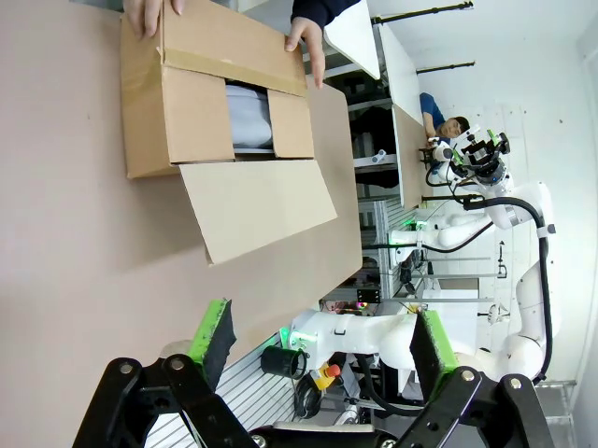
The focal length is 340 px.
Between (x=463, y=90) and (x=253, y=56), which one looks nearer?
(x=253, y=56)

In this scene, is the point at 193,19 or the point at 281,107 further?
the point at 281,107

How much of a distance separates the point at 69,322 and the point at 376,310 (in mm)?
1940

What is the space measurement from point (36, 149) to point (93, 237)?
134 mm

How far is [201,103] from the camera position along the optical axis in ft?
1.330

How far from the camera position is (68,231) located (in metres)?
0.343

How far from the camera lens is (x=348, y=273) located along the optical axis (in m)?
1.036

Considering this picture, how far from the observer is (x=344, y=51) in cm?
113.6

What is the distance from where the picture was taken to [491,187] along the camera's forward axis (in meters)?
0.775

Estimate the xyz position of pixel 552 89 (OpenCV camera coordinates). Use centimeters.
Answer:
(259.6, -143.9, 256.9)

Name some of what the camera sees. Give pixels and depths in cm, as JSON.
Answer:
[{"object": "box", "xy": [177, 112], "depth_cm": 37.5}]

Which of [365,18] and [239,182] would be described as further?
[365,18]

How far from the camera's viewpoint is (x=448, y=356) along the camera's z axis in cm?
10.9

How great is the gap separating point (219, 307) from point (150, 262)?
14.18 inches

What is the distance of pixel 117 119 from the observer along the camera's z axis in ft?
1.319

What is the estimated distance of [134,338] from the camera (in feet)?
1.363

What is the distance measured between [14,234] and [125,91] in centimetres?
24.0

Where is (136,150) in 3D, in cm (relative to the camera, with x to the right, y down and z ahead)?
(-21.1, -10.2, 39.8)
